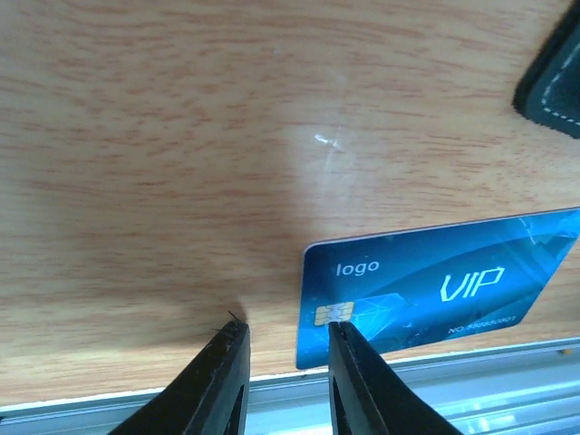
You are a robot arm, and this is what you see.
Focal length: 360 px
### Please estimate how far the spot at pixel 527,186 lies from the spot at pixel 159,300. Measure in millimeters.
approx. 94 millimetres

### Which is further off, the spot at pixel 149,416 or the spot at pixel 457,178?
the spot at pixel 457,178

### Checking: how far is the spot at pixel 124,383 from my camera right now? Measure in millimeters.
approx. 99 millimetres

